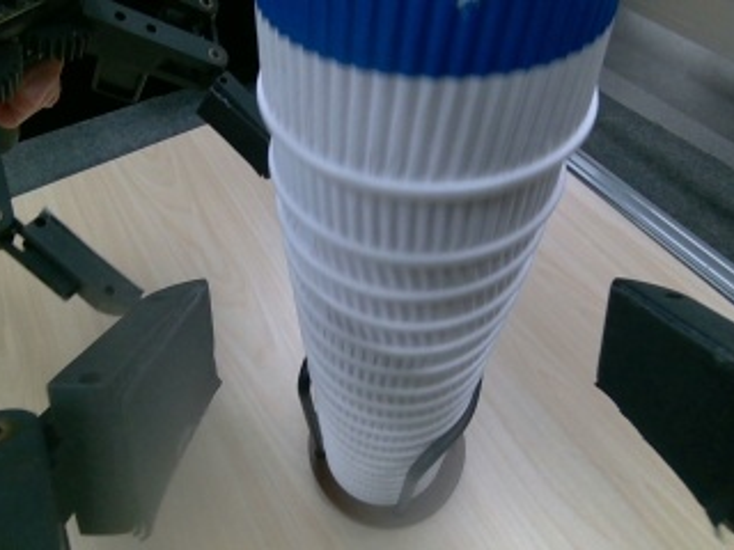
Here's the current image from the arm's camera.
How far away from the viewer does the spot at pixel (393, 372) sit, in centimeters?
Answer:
About 15.9 cm from the camera.
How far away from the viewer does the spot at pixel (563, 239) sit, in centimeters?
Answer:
About 46.0 cm from the camera.
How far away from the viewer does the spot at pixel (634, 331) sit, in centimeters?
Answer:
About 8.8 cm from the camera.
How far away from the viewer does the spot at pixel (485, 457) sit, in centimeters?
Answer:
About 35.0 cm from the camera.
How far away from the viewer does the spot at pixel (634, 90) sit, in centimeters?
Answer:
About 156.1 cm from the camera.
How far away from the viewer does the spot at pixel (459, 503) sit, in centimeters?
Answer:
About 33.3 cm from the camera.
